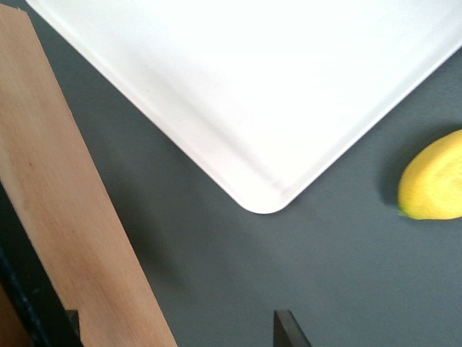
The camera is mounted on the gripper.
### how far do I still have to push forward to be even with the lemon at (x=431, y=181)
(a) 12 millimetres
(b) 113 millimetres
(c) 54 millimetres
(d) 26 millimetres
b

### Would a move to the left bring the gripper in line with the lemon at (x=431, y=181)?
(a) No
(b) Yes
a

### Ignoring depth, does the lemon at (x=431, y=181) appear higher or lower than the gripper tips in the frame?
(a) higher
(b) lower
a

